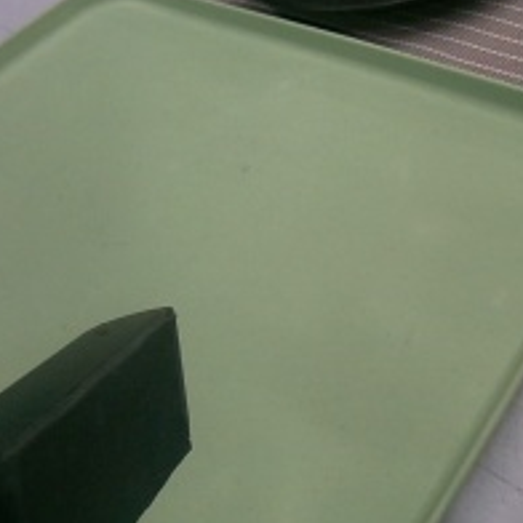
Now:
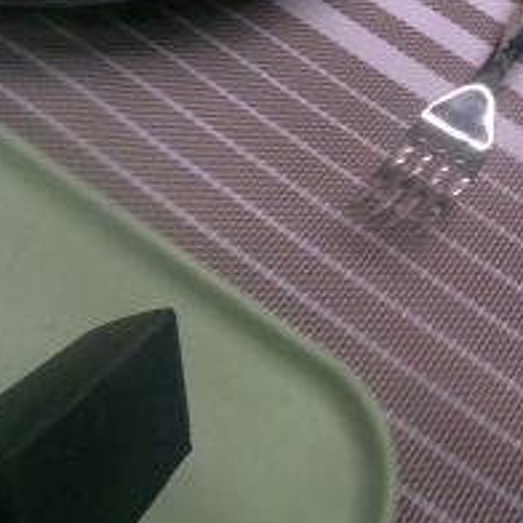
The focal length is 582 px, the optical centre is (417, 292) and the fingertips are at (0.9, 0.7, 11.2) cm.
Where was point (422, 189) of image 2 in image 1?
out of view
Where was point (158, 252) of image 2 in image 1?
[474, 85]
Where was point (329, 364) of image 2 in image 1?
out of view
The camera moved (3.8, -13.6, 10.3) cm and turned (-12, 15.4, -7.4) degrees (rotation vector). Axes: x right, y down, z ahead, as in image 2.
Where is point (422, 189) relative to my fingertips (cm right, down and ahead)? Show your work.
Same point in image 1: out of view, so can't triangulate
Depth by eye ≈ 16.7 cm
Right of the camera = (x - centre x) · depth / focal length = (422 - 417) · 16.7 / 582 = 0.1 cm
Down from the camera = (y - centre y) · depth / focal length = (189 - 292) · 16.7 / 582 = -3.0 cm
Offset = (right, down, depth) - fingertips = (0.1, -3.0, 16.7) - (0.9, 0.7, 11.2) = (-0.8, -3.7, 5.5) cm
Would closing now pinch that exact spot? no
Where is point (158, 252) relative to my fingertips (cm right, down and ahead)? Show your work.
Same point in image 1: (474, 85)
Lens distortion: small
Without the rotation = (474, 85) rotated by (12, -15.4, 7.4) degrees = (352, -67)
Shift in y = -67 - 252 = -319 px
Pixels from centre = -67 - 292 = -359 px
Depth = (focal length · move down - pixels from centre · move ahead) / shift = (582 · (-13.6) - (-359) · 10.3) / (-319) = (-7915.2 - (-3697.7)) / (-319) = -4217.5 / (-319) = 13.2 cm
Right of the camera = (x - centre x) · depth / focal length = (158 - 417) · 13.2 / 582 = -5.9 cm
Down from the camera = (y - centre y) · depth / focal length = (252 - 292) · 13.2 / 582 = -0.9 cm
Offset = (right, down, depth) - fingertips = (-5.9, -0.9, 13.2) - (0.9, 0.7, 11.2) = (-6.8, -1.6, 2.0) cm
Would closing now pinch that exact spot? no
